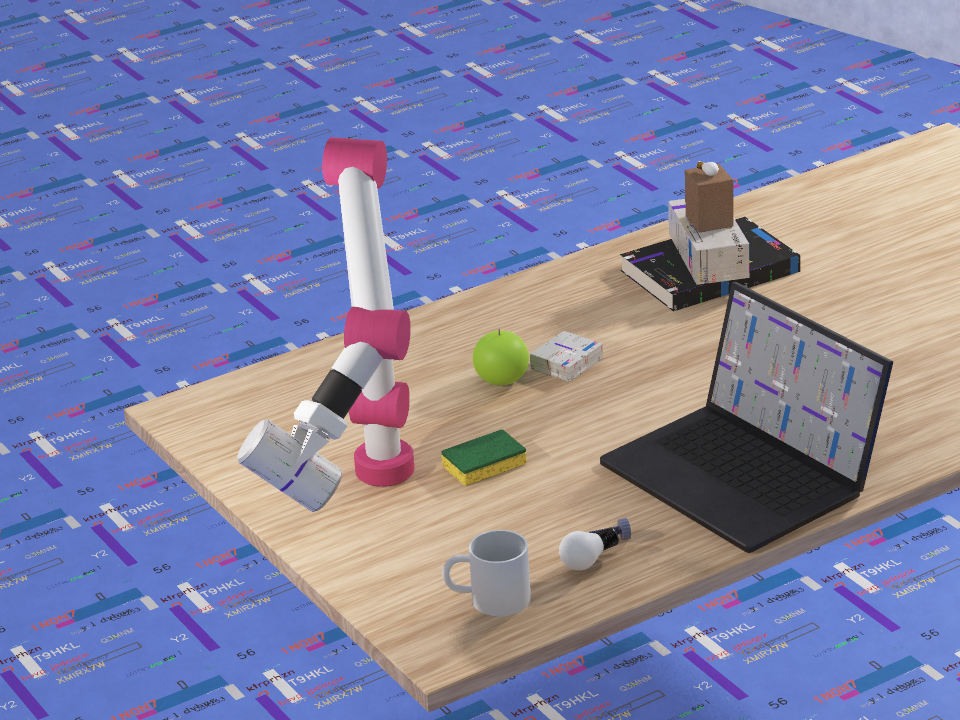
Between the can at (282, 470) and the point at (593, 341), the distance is eighty-one centimetres.
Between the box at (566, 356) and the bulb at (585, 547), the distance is fifty-four centimetres.
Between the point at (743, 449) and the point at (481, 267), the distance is two hundred fifty-three centimetres.
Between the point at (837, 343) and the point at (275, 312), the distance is two hundred sixty-two centimetres.
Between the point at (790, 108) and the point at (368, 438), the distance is three hundred thirty-eight centimetres.
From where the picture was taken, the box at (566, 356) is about four hundred eleven centimetres away.
